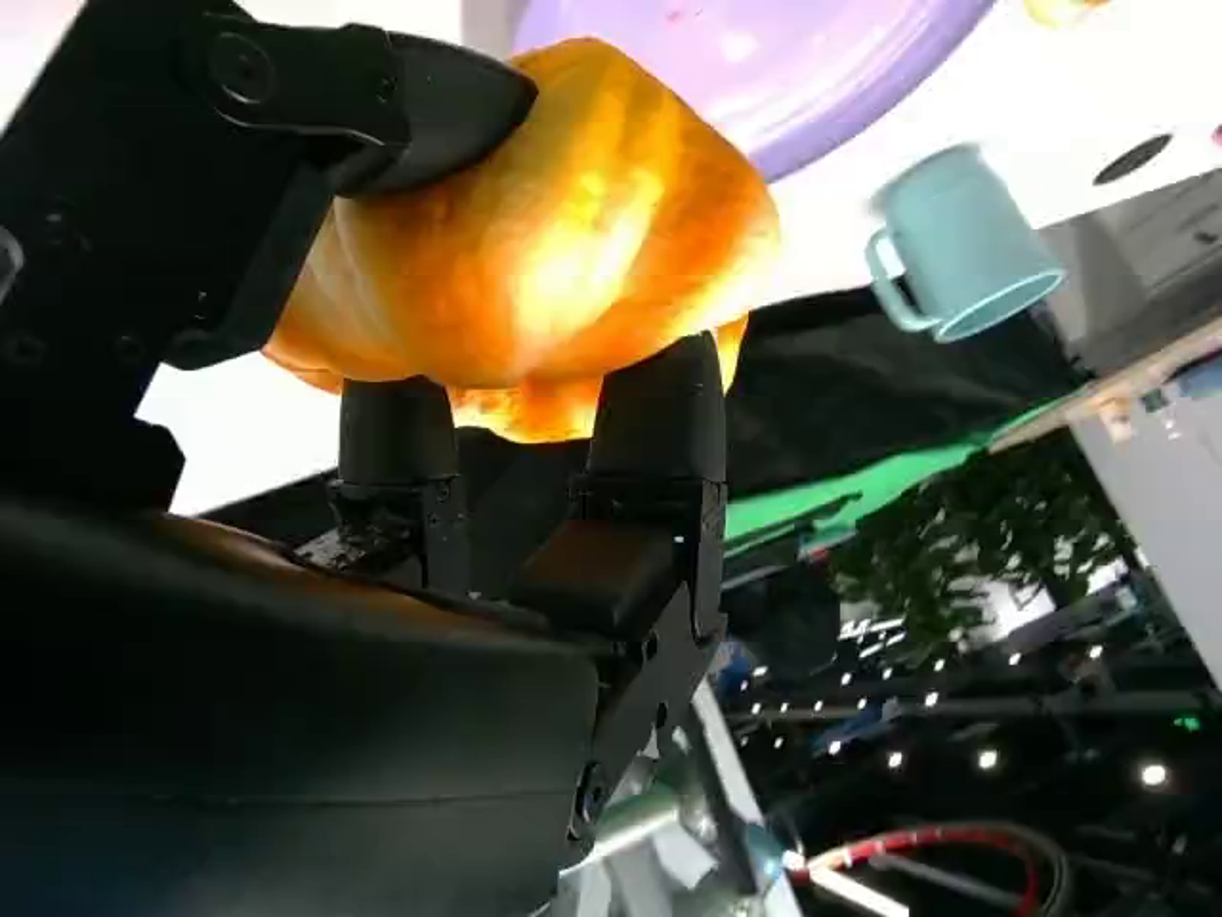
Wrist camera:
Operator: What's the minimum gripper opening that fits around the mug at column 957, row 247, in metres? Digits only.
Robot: 0.091
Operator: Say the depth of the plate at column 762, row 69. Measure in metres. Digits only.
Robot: 0.294
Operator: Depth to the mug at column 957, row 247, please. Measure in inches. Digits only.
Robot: 16.8
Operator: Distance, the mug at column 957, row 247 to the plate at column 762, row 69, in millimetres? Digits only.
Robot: 194
